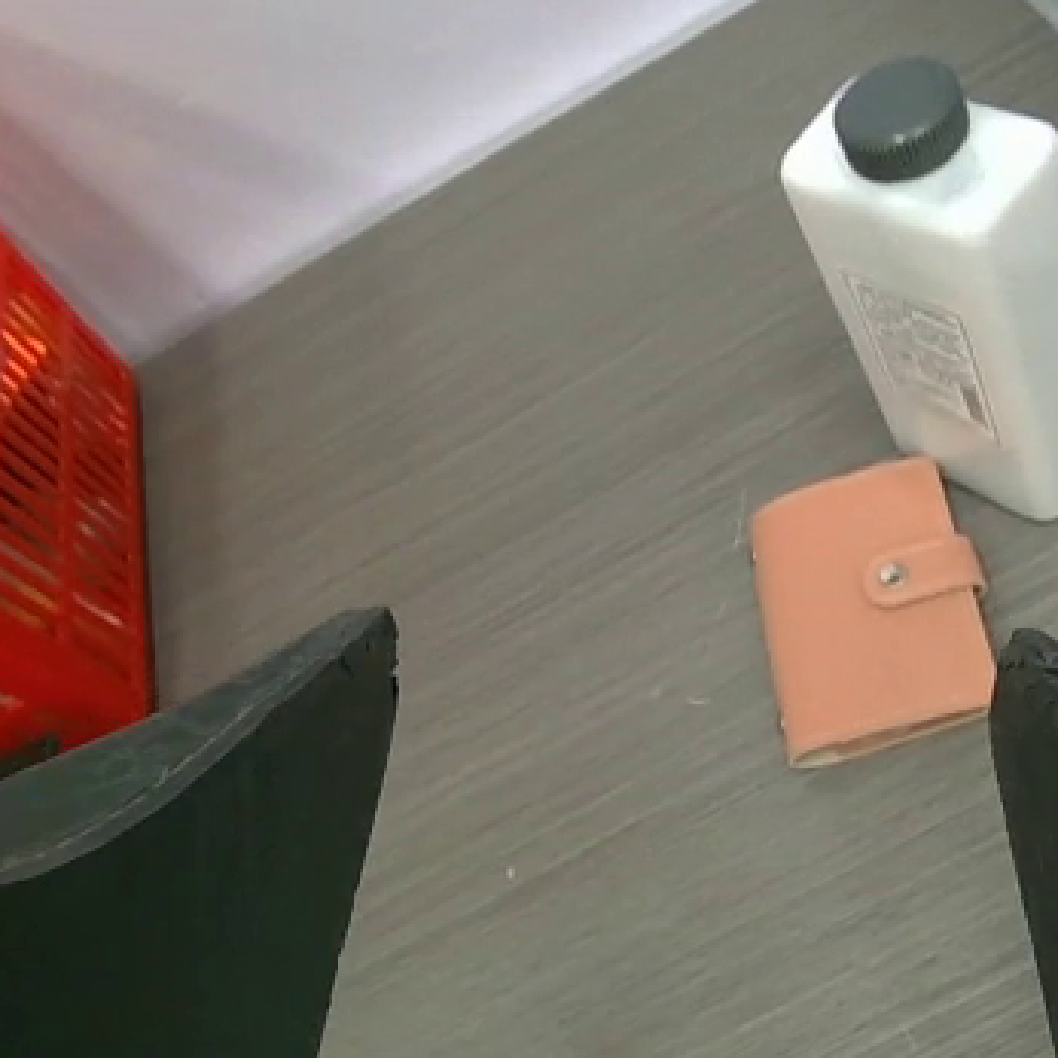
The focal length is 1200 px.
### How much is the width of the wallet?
76 millimeters

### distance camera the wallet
430 millimeters

